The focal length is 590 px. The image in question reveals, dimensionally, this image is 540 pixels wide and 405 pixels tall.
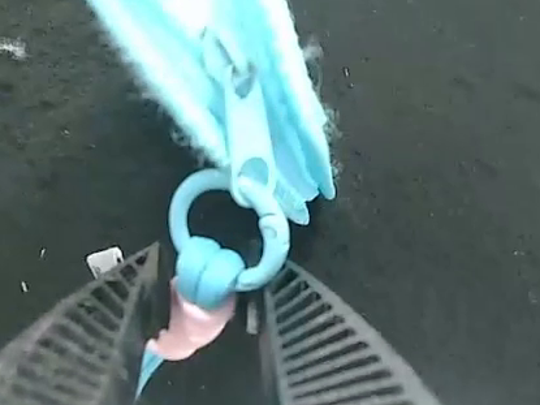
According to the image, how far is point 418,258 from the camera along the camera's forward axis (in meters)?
0.285

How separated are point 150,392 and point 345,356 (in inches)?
5.51

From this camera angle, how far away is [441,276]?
0.285 m

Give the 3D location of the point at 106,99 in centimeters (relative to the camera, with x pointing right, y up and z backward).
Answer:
(-7.4, 4.6, -26.0)

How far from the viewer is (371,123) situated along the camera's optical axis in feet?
1.012

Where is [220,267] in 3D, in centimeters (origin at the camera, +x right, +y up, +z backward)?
(-1.1, -1.4, -13.0)

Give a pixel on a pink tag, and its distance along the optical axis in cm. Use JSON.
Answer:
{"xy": [184, 330], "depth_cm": 13.7}

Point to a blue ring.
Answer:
[228, 232]

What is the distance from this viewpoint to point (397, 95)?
324 mm

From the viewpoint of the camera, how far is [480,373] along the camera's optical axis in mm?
272

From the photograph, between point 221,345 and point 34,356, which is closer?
point 34,356

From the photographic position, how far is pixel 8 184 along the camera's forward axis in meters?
0.230

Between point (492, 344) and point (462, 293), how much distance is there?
0.083ft

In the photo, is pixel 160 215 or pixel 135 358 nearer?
pixel 135 358

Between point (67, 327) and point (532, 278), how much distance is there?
261 mm

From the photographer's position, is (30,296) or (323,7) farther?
(323,7)

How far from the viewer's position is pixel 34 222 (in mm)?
228

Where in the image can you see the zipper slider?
(238, 94)

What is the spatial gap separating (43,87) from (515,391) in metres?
0.249

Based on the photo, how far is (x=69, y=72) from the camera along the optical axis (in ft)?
0.847
